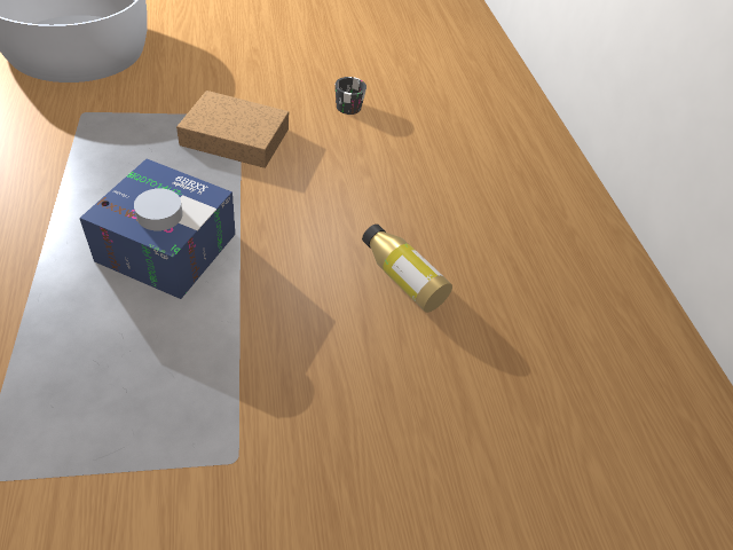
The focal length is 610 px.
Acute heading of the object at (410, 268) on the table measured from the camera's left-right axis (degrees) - 51 deg
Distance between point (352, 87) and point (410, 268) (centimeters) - 41.2cm
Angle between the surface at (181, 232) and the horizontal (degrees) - 0 deg
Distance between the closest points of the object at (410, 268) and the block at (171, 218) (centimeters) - 16.4cm
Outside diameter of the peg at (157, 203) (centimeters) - 5.1cm
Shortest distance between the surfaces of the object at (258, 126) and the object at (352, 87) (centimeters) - 9.5cm
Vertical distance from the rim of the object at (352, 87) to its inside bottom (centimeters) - 3.7cm
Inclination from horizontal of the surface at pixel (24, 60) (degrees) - 78 deg
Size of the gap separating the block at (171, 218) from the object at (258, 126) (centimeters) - 12.0cm
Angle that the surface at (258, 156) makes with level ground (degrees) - 90 deg
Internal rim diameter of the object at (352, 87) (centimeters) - 4.3cm
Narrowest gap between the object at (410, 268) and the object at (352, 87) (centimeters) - 28.0cm
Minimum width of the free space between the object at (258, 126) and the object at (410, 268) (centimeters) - 20.2cm
